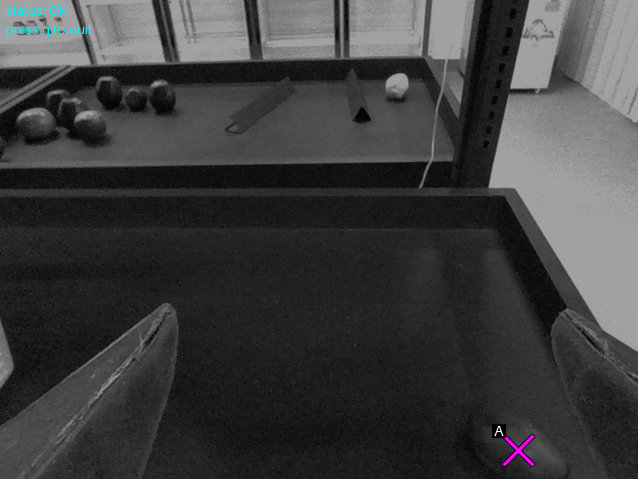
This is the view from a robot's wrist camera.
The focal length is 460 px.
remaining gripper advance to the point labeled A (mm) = 189
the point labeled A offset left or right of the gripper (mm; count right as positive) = +173
